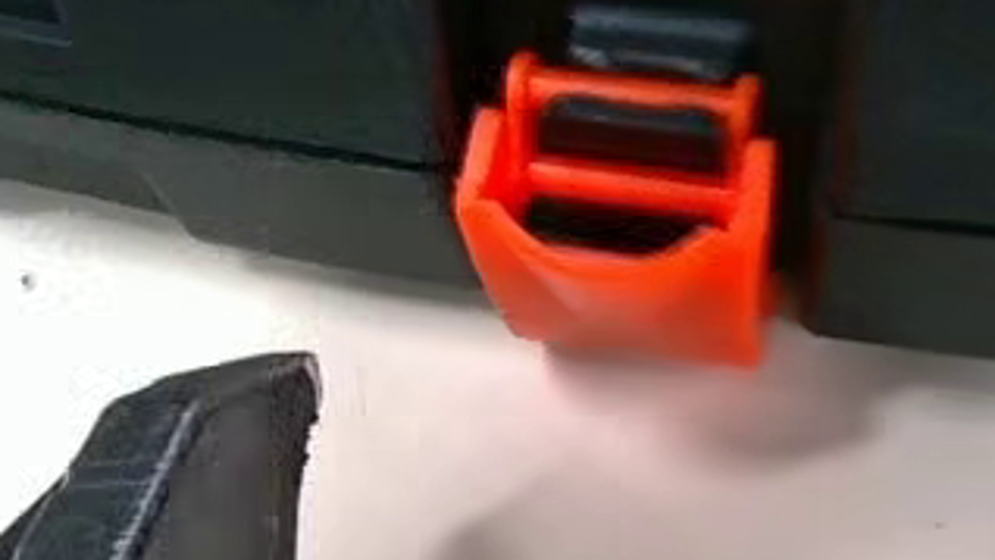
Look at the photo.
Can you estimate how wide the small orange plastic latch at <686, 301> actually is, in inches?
I'd say 1.1 inches.
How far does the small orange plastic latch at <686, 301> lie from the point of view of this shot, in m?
Maybe 0.108 meters.
